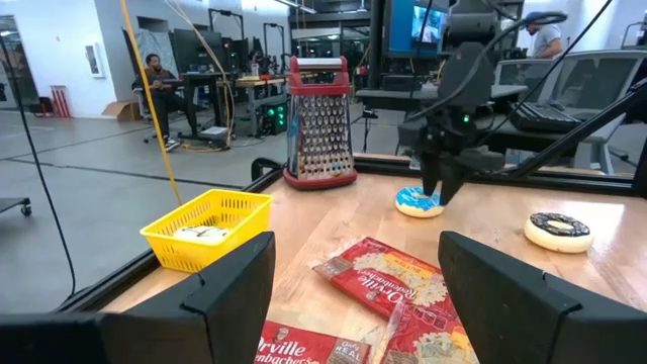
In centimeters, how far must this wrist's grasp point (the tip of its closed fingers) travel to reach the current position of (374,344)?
23.2

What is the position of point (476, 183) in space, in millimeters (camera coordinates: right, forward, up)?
(317, 688, 4)

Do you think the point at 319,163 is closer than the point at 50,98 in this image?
Yes

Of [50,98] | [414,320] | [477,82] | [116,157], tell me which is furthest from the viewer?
[50,98]

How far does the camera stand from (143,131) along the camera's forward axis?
4950 millimetres

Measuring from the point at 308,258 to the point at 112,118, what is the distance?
6.46 meters

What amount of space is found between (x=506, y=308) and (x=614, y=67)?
6.601ft

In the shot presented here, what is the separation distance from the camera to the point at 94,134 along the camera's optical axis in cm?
483.0

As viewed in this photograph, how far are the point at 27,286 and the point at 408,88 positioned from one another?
6.856 feet

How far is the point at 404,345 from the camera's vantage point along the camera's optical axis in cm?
27.6

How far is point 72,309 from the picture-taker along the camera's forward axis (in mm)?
321

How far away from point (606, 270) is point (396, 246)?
0.25 metres

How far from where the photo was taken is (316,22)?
5.06 m

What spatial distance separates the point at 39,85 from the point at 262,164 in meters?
6.69

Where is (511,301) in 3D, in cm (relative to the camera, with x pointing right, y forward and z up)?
(4.1, 7.1, -2.6)

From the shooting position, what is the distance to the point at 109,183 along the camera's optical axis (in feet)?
9.98

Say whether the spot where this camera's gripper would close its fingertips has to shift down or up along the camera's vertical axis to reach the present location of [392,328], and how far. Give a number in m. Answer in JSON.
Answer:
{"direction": "down", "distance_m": 0.112}

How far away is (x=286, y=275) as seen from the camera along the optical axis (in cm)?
40.1

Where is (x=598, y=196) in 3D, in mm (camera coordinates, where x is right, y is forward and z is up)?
(520, 618, -22)

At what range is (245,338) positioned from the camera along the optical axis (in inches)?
3.11

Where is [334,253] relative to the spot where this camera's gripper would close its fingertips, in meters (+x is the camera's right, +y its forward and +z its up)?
(0.000, 0.317, -0.069)

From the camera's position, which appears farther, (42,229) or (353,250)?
(42,229)

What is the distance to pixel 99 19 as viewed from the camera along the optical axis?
494.4cm

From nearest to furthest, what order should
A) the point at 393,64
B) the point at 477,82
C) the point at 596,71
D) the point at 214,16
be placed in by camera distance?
the point at 477,82, the point at 393,64, the point at 596,71, the point at 214,16

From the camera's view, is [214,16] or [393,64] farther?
[214,16]

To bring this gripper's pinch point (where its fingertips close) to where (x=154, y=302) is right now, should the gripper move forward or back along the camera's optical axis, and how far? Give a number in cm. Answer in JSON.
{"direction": "back", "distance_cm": 4.8}

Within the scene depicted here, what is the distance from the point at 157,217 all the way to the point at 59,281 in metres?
0.75
